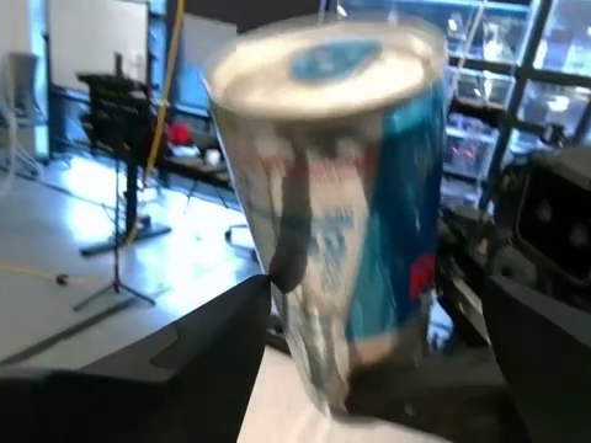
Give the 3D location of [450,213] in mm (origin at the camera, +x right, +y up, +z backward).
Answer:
(80, 4, -199)

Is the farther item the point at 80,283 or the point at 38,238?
the point at 38,238

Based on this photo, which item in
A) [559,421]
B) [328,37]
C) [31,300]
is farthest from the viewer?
[31,300]

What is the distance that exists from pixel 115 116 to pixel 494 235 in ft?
7.774

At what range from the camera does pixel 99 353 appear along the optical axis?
1897 millimetres

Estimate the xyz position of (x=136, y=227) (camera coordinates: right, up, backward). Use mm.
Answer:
(-1139, -40, -2965)

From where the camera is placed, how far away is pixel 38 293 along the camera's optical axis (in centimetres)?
228.8

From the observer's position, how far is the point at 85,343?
1949 mm

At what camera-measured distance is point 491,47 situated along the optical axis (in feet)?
9.334

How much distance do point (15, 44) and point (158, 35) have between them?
1437mm

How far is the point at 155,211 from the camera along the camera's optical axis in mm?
3599

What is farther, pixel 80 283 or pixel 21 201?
pixel 21 201

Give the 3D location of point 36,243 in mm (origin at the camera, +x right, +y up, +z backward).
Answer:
(-1744, -146, -2825)

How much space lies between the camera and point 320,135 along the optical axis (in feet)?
0.275

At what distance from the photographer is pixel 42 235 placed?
2.931m

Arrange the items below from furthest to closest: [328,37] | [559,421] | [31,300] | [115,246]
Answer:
1. [115,246]
2. [31,300]
3. [328,37]
4. [559,421]

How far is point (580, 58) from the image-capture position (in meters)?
2.646

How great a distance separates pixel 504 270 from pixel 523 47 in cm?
329.4

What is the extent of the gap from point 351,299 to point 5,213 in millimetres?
3781

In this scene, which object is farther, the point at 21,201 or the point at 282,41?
the point at 21,201

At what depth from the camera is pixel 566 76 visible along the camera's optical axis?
2.693 m

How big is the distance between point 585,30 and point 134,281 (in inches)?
135.53

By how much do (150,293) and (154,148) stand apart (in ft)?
2.771
